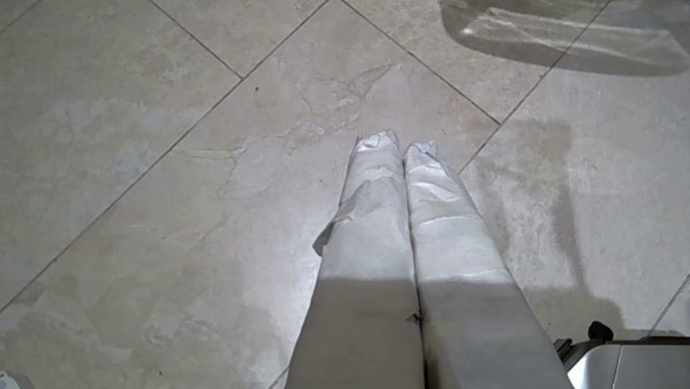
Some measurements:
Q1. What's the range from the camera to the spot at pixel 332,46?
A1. around 34.9 inches

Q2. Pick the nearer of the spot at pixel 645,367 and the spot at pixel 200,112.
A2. the spot at pixel 645,367

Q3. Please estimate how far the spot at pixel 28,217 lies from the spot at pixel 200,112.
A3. around 10.9 inches

